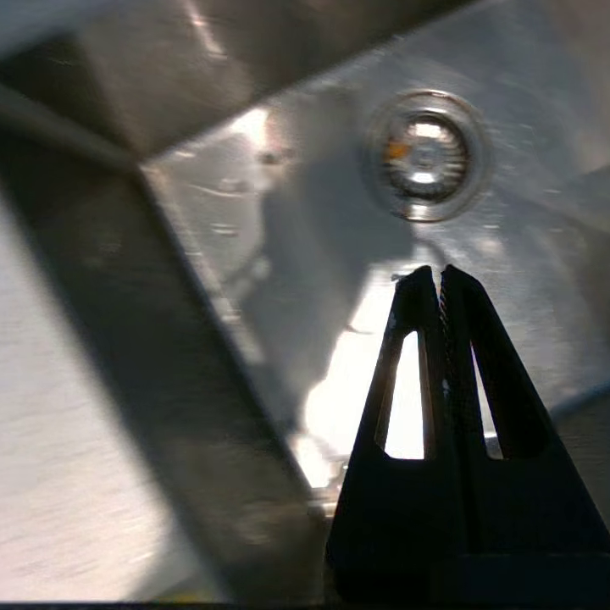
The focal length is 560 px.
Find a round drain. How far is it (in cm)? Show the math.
Pixel: (425, 136)
Endpoints: (424, 91), (430, 221)
Apparent size = sqrt((430 - 424)**2 + (221 - 91)**2) = 130 px
Real size ~ 11.5 cm
Depth = focal length * real size / apparent size = 560 * 11.5 / 130 = 49.5 cm
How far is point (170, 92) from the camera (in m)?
0.399
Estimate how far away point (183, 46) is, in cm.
35.6
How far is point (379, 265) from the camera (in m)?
0.495
